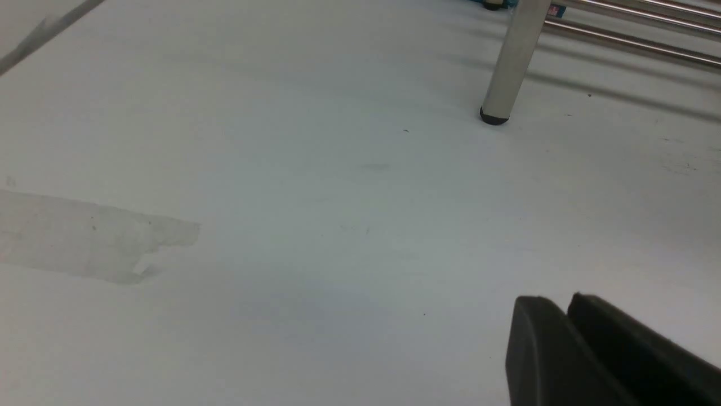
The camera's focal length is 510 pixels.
depth of pixel (686, 224) relative to pixel (250, 388), how much more
Answer:
Pixel (686, 224) sits 12 centimetres further back.
Give me the direct distance from pixel (250, 388) to pixel (339, 90).
Answer:
It comes to 24 centimetres.
Is pixel (339, 90) farther from the camera than pixel (621, 215), or is it the other way around?
Answer:
Farther: pixel (339, 90)
